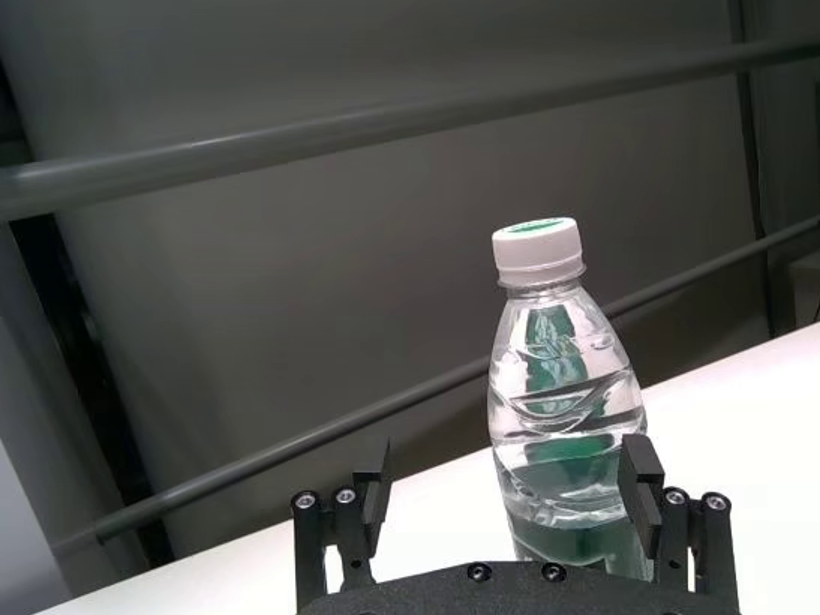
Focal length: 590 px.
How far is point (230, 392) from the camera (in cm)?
78.3
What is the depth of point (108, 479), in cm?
70.9
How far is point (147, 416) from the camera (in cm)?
74.4
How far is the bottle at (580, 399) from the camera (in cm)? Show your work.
Actual size ≈ 5.7 cm
Endpoints: (488, 404), (641, 397)
Size in pixels = sqrt((641 - 488)^2 + (404 - 397)^2) = 153 px
Depth = focal length * actual size / size in pixels = 590 * 5.7 / 153 = 22.0 cm
